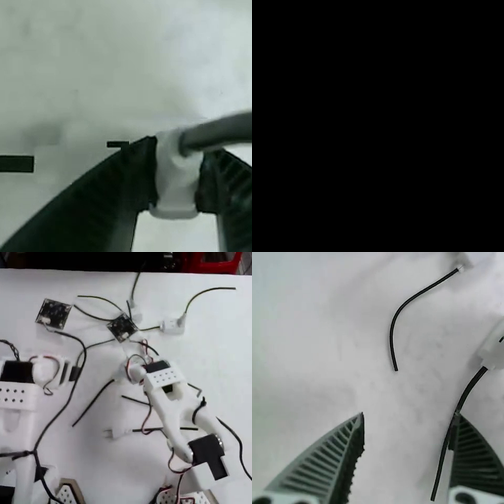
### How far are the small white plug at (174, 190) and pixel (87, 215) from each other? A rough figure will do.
31 millimetres

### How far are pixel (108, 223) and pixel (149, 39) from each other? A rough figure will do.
89 millimetres

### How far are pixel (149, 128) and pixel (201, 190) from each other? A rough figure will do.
52 millimetres

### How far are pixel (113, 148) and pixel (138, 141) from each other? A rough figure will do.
42 millimetres

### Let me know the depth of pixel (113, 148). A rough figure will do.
171 millimetres

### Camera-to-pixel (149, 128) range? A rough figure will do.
172 millimetres

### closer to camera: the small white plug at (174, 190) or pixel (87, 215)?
pixel (87, 215)

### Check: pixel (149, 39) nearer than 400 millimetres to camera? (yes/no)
yes

